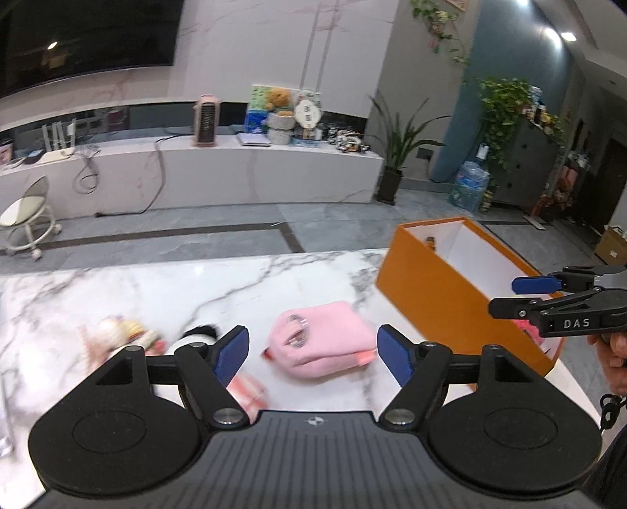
### Distance from camera to pixel [473, 113] minus distance to pixel [221, 178]: what is it?
0.62 m

### I'd like the distance from the camera to pixel [209, 188].
1.34 m

### Which is the more distant of pixel [535, 228] and pixel [486, 351]?
pixel [535, 228]

### Which is the more faraway one, pixel [510, 226] or pixel [83, 282]?
pixel [510, 226]

### I'm wondering how far pixel [473, 113] is from pixel [510, 226].
1.05 m

